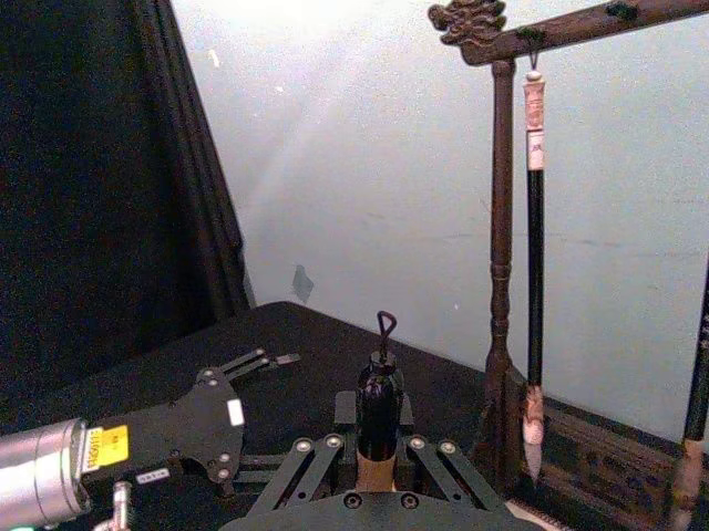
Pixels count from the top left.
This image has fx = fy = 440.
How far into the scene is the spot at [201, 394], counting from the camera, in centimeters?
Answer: Estimated at 29.9 centimeters.
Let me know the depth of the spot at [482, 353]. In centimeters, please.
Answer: Somewhere near 52.5 centimeters.
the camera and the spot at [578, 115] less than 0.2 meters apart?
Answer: Nope.
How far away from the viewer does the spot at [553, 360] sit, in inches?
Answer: Approximately 18.0 inches.
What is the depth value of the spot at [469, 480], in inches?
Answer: Approximately 4.7 inches.
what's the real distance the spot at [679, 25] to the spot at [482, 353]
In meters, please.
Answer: Roughly 0.360 meters.
